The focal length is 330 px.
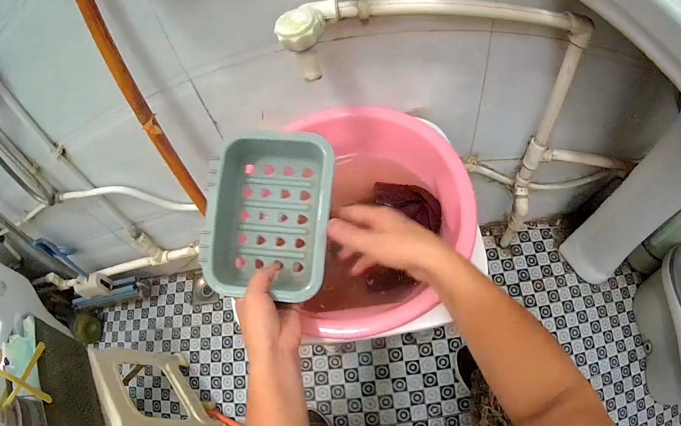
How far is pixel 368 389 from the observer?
68.7 centimetres

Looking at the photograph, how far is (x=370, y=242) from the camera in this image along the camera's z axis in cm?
31.0

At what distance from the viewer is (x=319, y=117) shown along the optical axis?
524 mm

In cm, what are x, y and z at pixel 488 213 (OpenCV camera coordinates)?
(40.3, -0.8, 83.4)

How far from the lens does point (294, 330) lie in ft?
1.018

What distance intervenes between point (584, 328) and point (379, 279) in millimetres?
660

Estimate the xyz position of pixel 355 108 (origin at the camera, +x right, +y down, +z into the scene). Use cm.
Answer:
(2.1, -16.7, 50.5)

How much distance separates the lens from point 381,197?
49.5 cm

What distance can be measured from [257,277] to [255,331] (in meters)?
0.057

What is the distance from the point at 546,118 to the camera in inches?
19.03

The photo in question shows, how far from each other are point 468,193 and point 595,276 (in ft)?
2.045

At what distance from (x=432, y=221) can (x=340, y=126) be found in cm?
21.9

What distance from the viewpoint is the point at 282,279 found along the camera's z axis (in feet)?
1.240

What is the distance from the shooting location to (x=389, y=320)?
0.369 meters

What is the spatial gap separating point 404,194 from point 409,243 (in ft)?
0.625

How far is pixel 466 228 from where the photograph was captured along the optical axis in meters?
0.395

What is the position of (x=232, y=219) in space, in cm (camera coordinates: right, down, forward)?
(-12.8, 0.5, 37.8)
